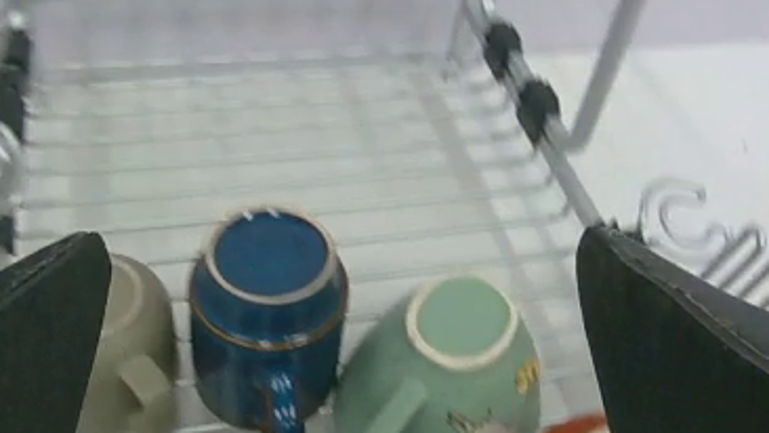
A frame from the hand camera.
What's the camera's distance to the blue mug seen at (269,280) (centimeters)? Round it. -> 31 centimeters.
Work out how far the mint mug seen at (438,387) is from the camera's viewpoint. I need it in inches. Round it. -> 12 inches.
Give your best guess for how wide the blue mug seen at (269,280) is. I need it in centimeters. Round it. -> 6 centimeters.
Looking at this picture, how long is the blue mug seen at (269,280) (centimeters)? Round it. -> 9 centimeters.
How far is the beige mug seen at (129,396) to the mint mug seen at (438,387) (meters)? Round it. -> 0.12 meters.
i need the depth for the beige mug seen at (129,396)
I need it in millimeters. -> 320 millimeters.
